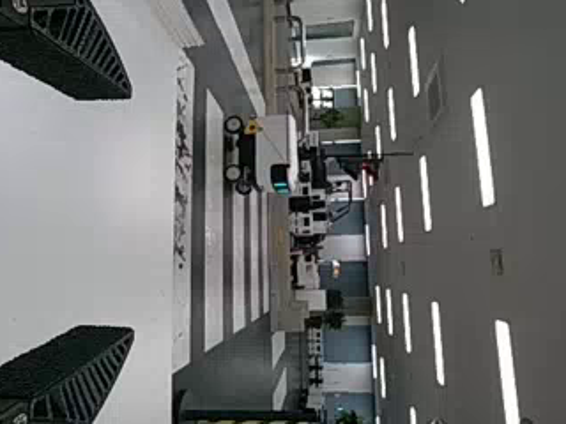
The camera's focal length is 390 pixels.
From the camera's point of view, which is nearer: the point at <213, 264> or the point at <354, 71>?
Answer: The point at <213, 264>
Depth of the point at <280, 393> from the viewer? Answer in meters.
Answer: 7.19 metres
Estimate the camera's range to the point at <390, 36>. Answer in meters.
Answer: 8.73 metres
